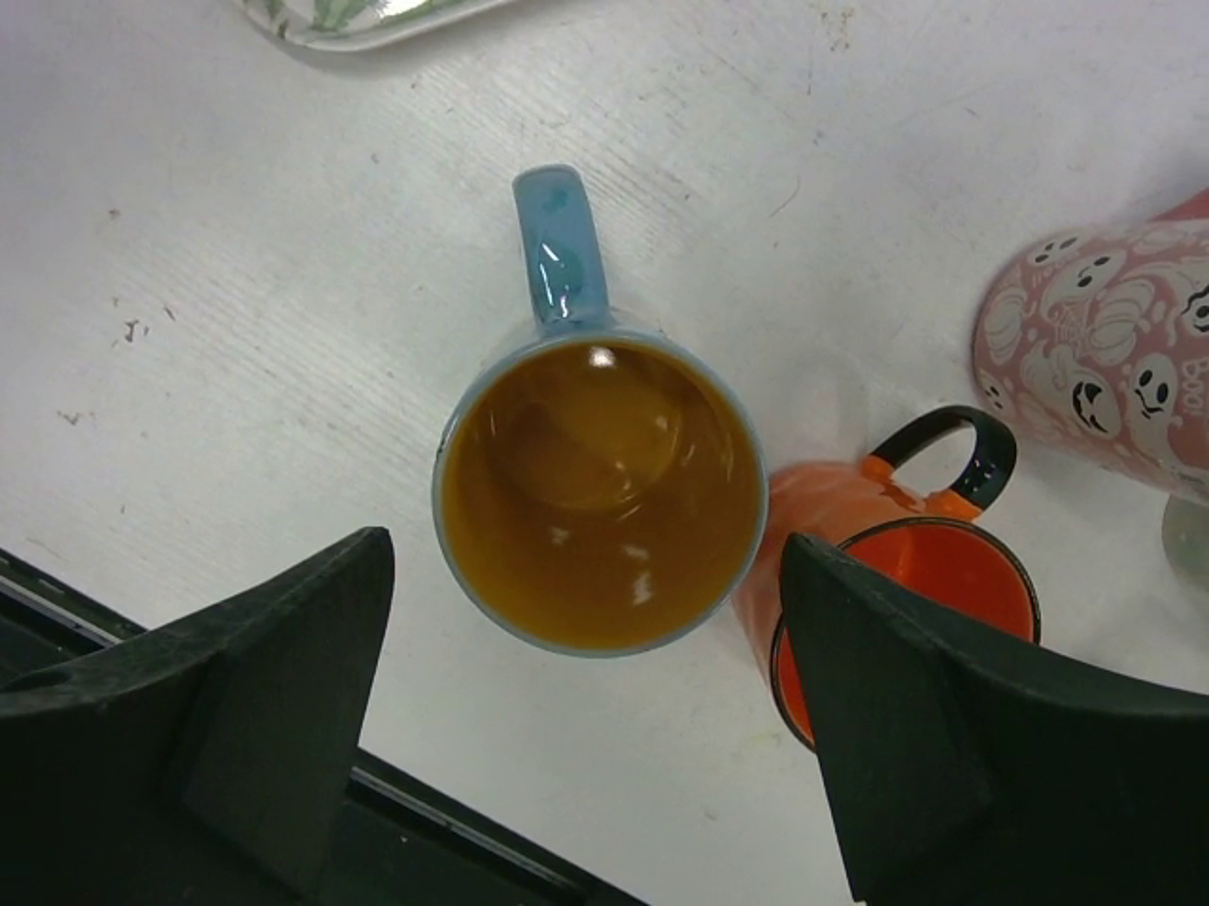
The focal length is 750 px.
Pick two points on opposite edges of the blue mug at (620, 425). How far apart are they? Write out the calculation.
Actual span ≈ 7.4 cm
Edge pixels: (473, 384), (764, 466)
Span in the image = sqrt((764 - 473)^2 + (466 - 384)^2) = 302 px
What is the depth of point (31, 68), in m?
0.255
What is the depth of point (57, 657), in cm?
30.9
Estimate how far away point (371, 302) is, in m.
0.280
